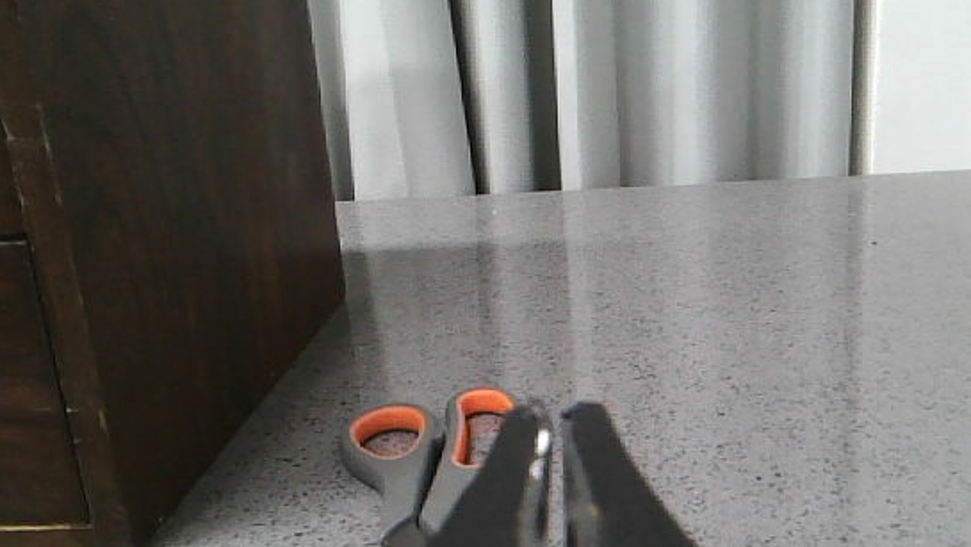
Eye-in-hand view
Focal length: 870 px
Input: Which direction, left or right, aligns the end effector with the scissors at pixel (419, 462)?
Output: Left!
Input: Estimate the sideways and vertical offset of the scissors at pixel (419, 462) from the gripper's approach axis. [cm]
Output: You'd move 4.9 centimetres left and 12.6 centimetres down.
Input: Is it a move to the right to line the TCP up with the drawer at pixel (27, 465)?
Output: no
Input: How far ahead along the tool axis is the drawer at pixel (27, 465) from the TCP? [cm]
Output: Estimated 14.6 centimetres.
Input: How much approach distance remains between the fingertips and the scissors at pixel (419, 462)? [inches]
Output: The scissors at pixel (419, 462) is 7.0 inches ahead.
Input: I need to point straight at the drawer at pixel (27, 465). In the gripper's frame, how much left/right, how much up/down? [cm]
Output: You'd move 17.1 centimetres left and 10.2 centimetres down.
